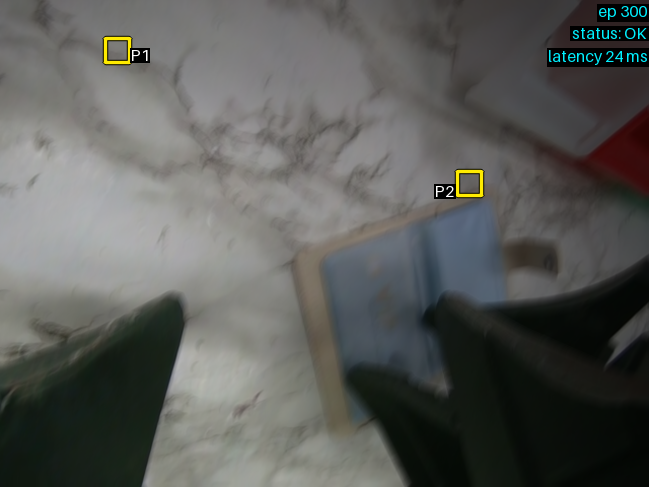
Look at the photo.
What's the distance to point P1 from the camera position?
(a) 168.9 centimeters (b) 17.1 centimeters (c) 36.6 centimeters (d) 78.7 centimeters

b

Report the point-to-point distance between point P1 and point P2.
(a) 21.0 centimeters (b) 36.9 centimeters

a

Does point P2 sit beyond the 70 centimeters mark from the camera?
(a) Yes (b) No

b

